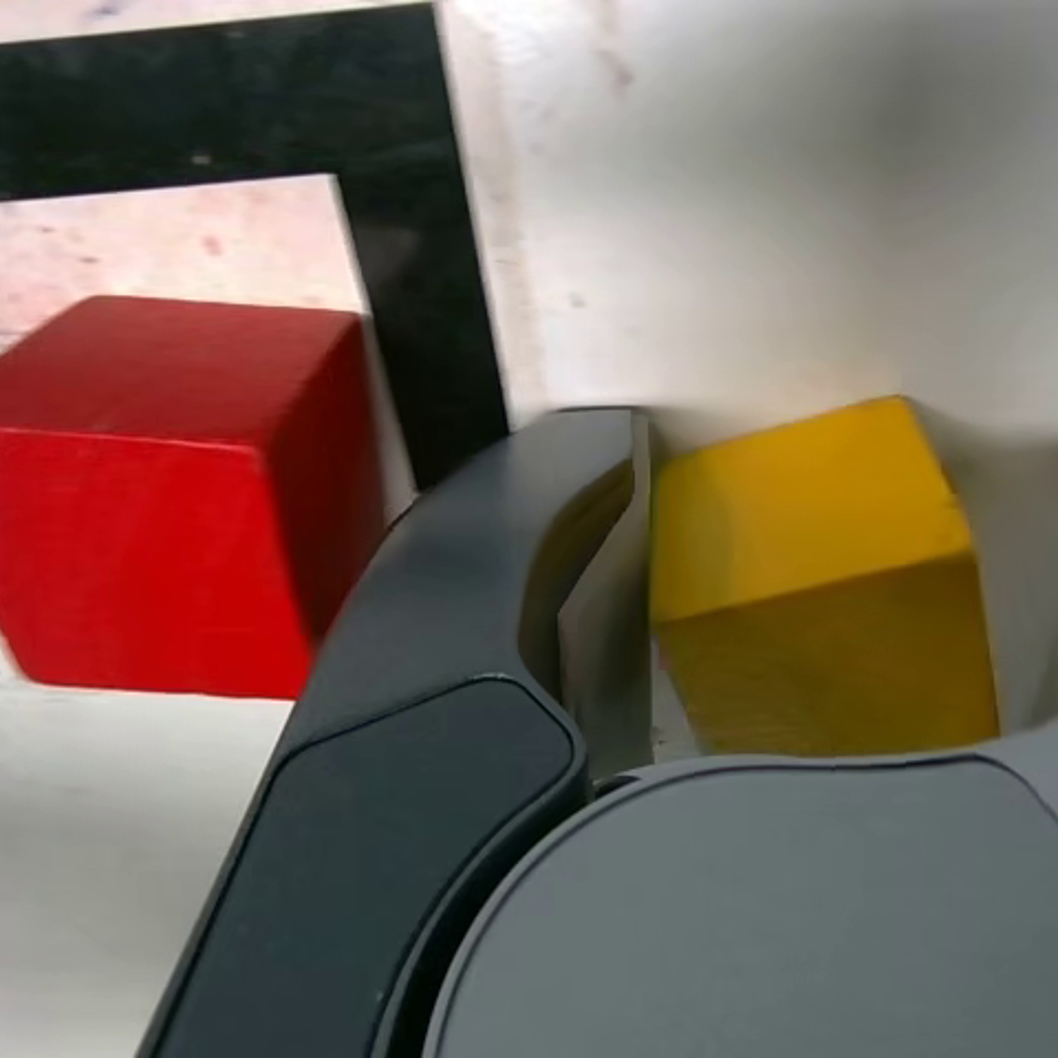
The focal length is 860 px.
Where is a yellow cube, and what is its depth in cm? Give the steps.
Pixel: (816, 585)
Endpoints: (652, 617), (974, 563)
Apparent size = √((974 − 652)² + (617 − 563)²) = 326 px
Actual size ≈ 3.8 cm
Distance from the camera = focal length × actual size / apparent size = 860 × 3.8 / 326 = 10.0 cm
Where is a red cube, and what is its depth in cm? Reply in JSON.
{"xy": [155, 479], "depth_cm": 9.7}
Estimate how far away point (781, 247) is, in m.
0.118
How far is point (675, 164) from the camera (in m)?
0.112
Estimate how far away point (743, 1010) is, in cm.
5.0
